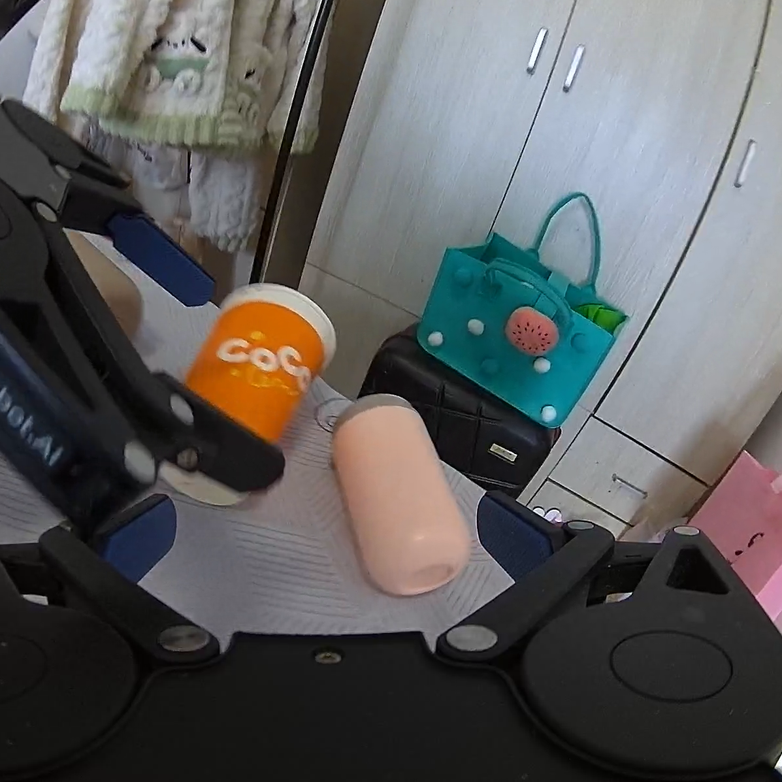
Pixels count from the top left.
The pink cup near (412, 536) is roughly 5.8cm across.
Straight-line distance, the orange paper cup near (271, 341) to the wardrobe near (663, 75): 84.1cm.
Measured in 3D, the distance from the teal handbag near (510, 323) to the pink cup near (412, 536) is 52.8cm.
